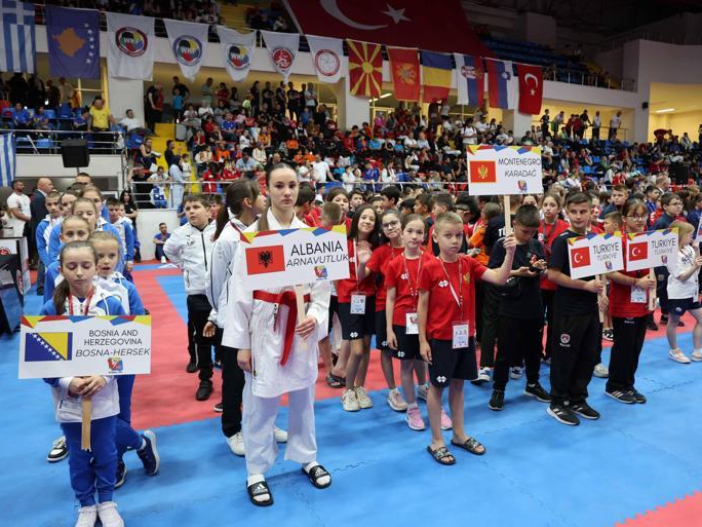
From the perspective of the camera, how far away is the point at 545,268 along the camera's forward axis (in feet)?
13.8

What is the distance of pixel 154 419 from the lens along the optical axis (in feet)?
13.8

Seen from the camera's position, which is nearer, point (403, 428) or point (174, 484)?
point (174, 484)

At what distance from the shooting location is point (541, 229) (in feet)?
17.3

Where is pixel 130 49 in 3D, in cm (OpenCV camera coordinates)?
(-676, -656, 1562)

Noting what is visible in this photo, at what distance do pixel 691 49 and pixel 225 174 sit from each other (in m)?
25.2

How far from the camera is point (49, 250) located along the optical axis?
4.36m

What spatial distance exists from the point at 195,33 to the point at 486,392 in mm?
15803

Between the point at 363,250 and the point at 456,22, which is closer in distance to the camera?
the point at 363,250

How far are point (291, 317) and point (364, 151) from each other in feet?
50.6

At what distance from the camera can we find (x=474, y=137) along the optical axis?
21.1 meters

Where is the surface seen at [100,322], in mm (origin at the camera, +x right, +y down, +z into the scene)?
(-1285, 300, 2607)

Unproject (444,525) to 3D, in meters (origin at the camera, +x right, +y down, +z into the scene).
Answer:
(0.52, 1.46, 2.81)

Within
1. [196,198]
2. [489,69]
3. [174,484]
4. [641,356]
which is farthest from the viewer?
[489,69]

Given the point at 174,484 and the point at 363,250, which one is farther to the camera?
the point at 363,250

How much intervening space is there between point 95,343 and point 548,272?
129 inches

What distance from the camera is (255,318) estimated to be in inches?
113

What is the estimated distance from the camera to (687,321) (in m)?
7.23

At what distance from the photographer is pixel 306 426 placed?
320 centimetres

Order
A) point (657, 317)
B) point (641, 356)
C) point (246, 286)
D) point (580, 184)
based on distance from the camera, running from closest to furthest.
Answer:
point (246, 286), point (641, 356), point (657, 317), point (580, 184)

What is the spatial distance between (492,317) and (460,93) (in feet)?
56.9

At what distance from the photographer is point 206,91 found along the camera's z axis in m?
18.0

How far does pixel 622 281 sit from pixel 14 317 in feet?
23.9
